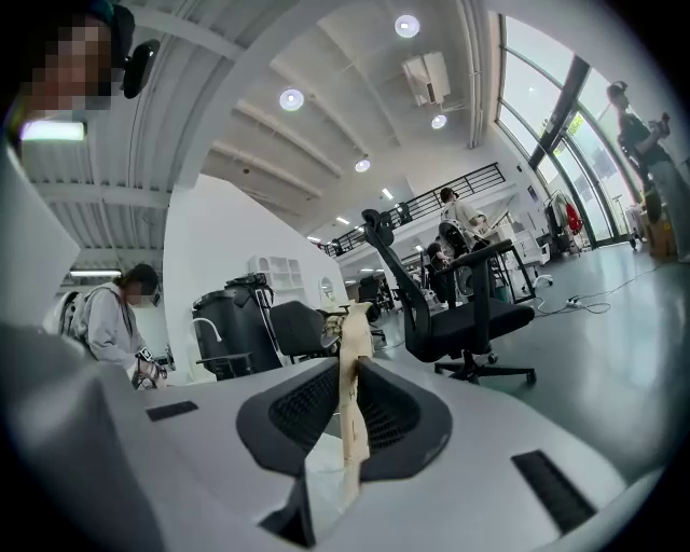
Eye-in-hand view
Query: So how far is the point at (400, 267) from the point at (403, 153) (meters)?
Result: distance from the point at (400, 267) to the point at (403, 153) is roughly 6.62 m
Query: Which has more distance from the camera: the point at (237, 258) or the point at (403, 153)?
Result: Of the two, the point at (403, 153) and the point at (237, 258), the farther is the point at (403, 153).
Query: Tell me the distance from the viewpoint to the point at (215, 192). Use meters.
Result: Measured from the camera, the point at (215, 192) is 2.16 m away.
Query: Where along the depth axis is the point at (297, 174), counting from the camera (meters)?
Result: From the lens, the point at (297, 174) is about 5.44 m away.
Query: distance camera the point at (302, 187)
Use meters.
Result: The depth of the point at (302, 187) is 5.85 m.
Query: If you stretched a string from the point at (302, 187) straight to the point at (297, 174), how long would it be (meters)?
Result: The point at (302, 187) and the point at (297, 174) sit about 0.55 m from each other.
